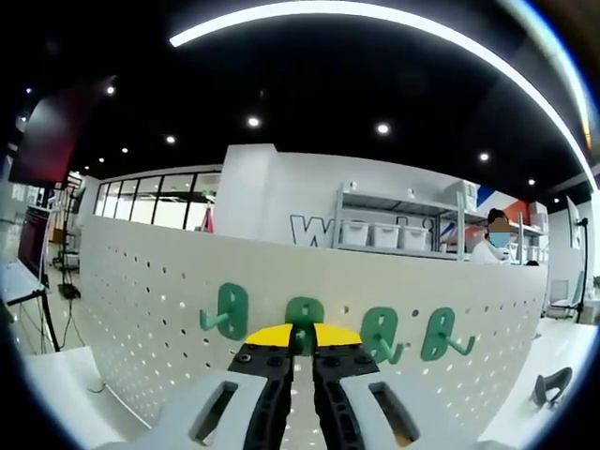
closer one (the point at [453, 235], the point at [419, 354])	The point at [419, 354]
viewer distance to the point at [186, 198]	343 centimeters
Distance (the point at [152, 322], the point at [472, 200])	300 centimeters
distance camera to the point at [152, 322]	14 centimeters
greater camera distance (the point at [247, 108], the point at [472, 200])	The point at [247, 108]
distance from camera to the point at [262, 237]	261 centimeters
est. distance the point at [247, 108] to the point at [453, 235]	354 centimeters
